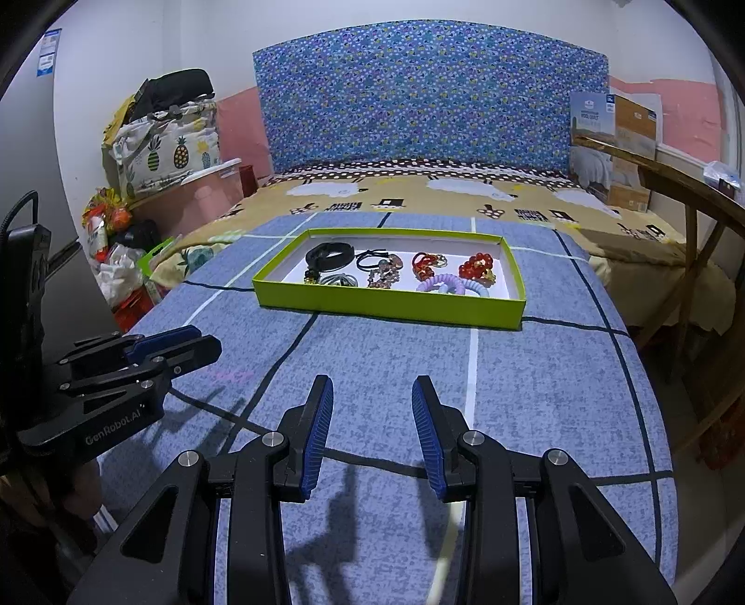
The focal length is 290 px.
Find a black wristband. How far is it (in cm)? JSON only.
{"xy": [319, 261], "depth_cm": 34.4}
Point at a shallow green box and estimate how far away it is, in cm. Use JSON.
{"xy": [391, 303], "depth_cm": 25.8}
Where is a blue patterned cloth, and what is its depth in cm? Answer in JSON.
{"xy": [399, 89], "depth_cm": 109.9}
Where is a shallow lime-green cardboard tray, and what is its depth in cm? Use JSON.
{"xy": [477, 312], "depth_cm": 24.2}
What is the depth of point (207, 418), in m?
0.186
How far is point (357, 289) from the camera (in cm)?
25.8
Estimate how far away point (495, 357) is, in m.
0.220
